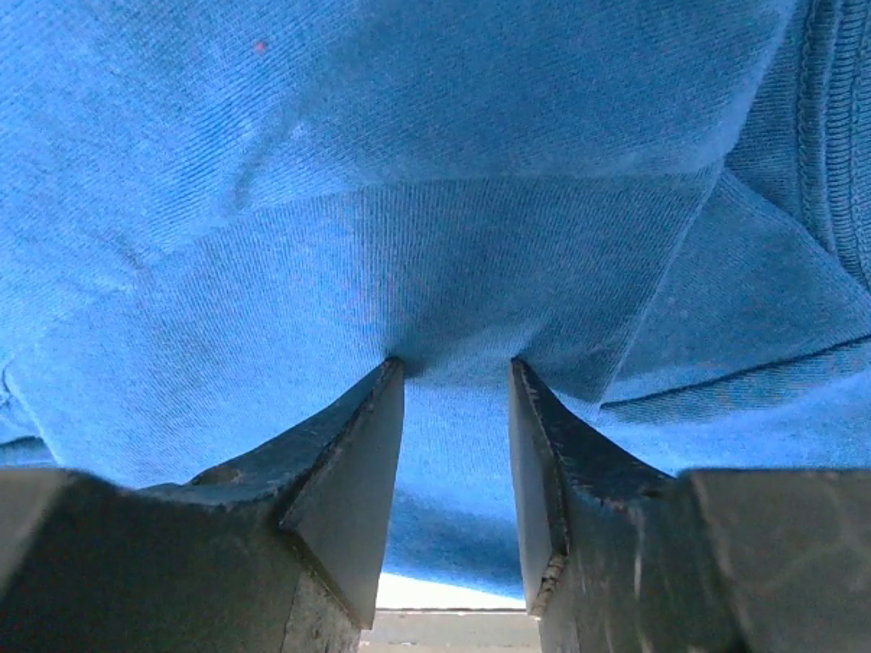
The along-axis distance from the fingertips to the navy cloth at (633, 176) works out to 0.9 centimeters.
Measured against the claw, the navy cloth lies right.
